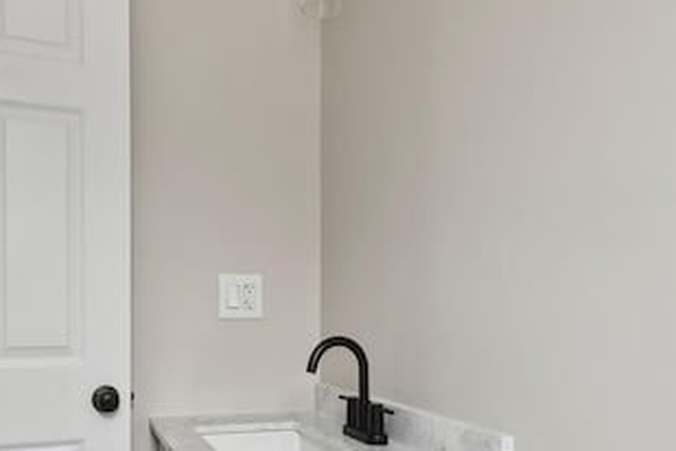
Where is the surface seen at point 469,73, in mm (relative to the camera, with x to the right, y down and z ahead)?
(231, -280, 1250)

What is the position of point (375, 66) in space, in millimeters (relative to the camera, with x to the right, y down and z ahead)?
(72, -378, 1563)

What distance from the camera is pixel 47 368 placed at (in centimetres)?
126

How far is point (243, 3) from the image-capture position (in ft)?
5.79

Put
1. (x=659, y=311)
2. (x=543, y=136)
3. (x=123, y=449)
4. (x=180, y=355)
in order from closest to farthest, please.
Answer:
(x=659, y=311) < (x=543, y=136) < (x=123, y=449) < (x=180, y=355)

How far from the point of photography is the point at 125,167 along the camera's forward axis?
55.3 inches

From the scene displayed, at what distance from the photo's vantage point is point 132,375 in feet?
4.89

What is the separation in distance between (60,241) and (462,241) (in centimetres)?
88

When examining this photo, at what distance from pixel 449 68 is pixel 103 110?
0.77 meters

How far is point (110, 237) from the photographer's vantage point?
1367 mm

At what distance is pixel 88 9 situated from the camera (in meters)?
1.41

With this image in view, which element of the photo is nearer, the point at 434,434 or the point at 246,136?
the point at 434,434

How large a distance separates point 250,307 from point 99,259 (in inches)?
18.7

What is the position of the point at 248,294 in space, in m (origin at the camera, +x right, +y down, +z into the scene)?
(-0.26, 0.20, 1.67)

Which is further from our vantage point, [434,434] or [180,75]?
[180,75]

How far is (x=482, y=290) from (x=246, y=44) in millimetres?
1007

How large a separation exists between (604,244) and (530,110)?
270mm

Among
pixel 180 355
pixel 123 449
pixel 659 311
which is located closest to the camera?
pixel 659 311

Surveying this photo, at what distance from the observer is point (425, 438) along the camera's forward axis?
1.25m

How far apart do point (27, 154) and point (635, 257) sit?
1188 millimetres

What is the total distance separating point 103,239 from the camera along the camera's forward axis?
1.36 m

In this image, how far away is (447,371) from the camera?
4.08ft

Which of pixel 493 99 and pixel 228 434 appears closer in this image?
pixel 493 99
